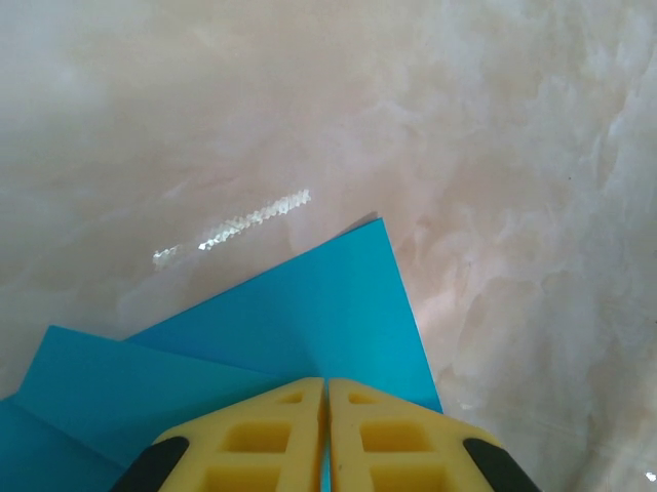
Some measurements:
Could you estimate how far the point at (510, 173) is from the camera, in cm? 13.5 centimetres.
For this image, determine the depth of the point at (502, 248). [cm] 13.2 centimetres.
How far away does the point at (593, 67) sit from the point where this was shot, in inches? 6.5 inches.
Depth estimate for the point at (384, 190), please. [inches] 4.2 inches.
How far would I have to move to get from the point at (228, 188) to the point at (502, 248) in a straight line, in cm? 9.3 centimetres.
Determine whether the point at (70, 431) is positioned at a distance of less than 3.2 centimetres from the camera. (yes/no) No.
